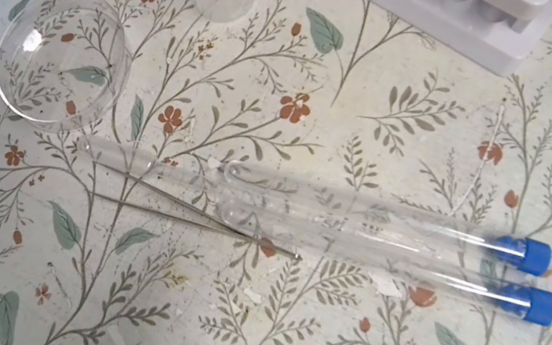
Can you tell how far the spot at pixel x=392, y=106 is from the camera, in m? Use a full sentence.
The distance between the lens and the spot at pixel x=392, y=106 is 0.293 m.

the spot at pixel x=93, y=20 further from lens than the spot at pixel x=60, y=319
Yes.

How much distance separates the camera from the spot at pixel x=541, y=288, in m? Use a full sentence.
From where the picture was taken, the spot at pixel x=541, y=288 is about 0.260 m away.

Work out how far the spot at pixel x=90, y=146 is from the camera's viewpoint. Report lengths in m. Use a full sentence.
Looking through the camera, the spot at pixel x=90, y=146 is about 0.284 m away.

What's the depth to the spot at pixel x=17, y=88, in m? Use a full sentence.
The distance between the camera and the spot at pixel x=17, y=88 comes out to 0.294 m.

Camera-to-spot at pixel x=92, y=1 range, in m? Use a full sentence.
Seen from the camera, the spot at pixel x=92, y=1 lies at a depth of 0.312 m.

